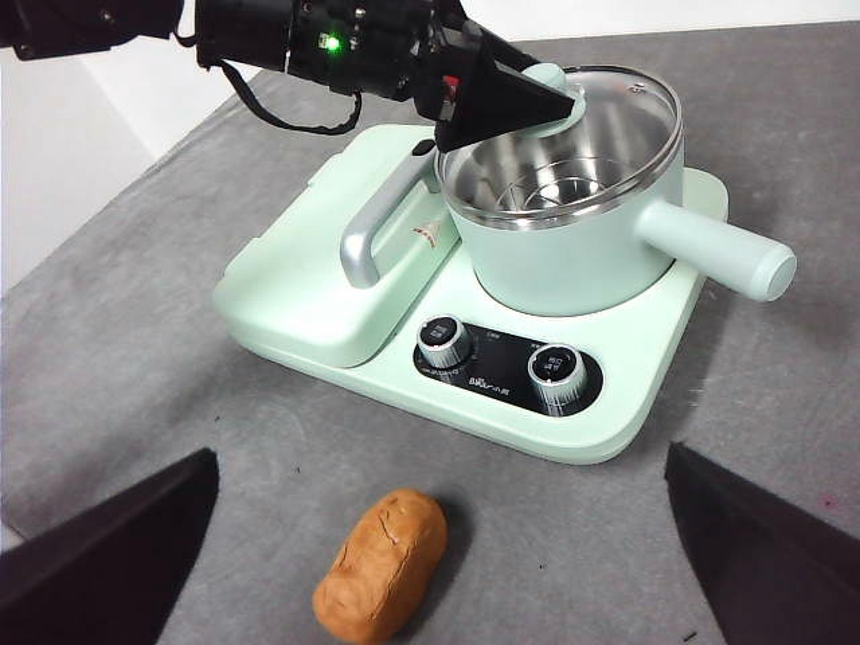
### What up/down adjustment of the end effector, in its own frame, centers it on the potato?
18.2 centimetres down

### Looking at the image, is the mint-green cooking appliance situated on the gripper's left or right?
left

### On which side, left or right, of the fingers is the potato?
left

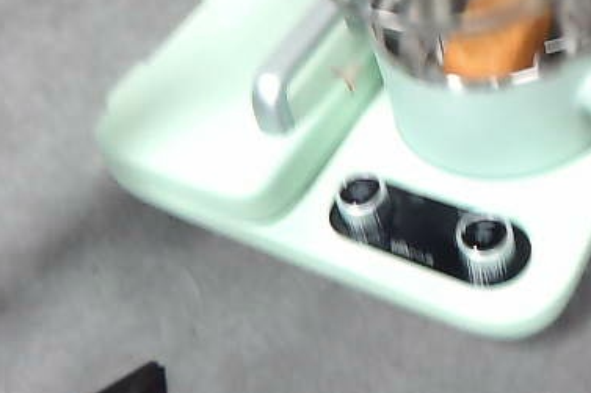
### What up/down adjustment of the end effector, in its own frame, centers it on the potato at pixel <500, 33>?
2.1 centimetres up

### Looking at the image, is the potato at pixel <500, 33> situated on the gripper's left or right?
right

